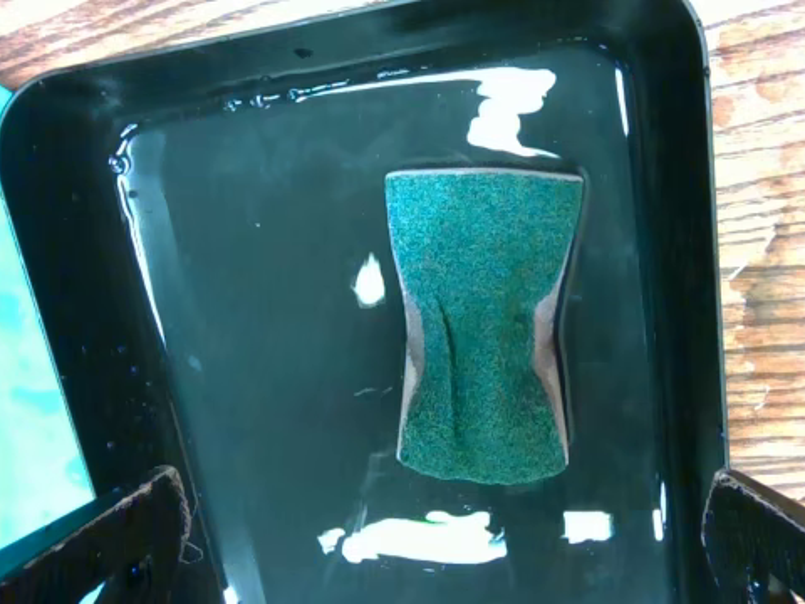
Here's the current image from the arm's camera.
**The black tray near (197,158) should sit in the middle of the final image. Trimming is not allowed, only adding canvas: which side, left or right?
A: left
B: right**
A

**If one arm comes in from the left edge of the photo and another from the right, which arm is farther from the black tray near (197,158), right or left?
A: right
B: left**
A

